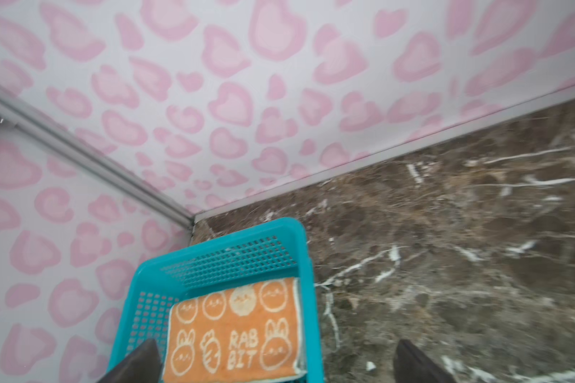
Prompt: What about the teal basket located at (229, 239), within 20 centimetres of the jaw tips? Answer in JSON.
Response: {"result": false}

Prompt: How far laterally do the gripper fingers have to travel to be aligned with the folded orange rabbit towel located at (233, 336), in centimeters? Answer in JSON. Use signs: + is left.
Response: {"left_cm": 6.0}

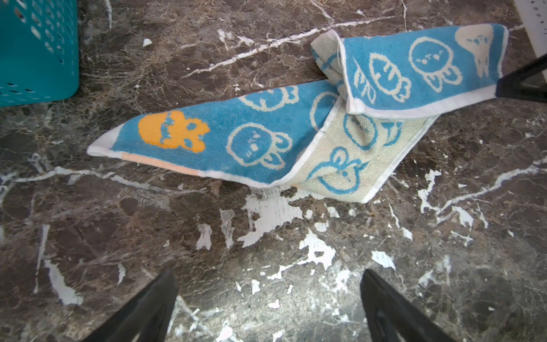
Prompt: What about the blue towel located at (236, 139), within 8 centimetres of the jaw tips? Answer in JSON.
Response: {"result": false}

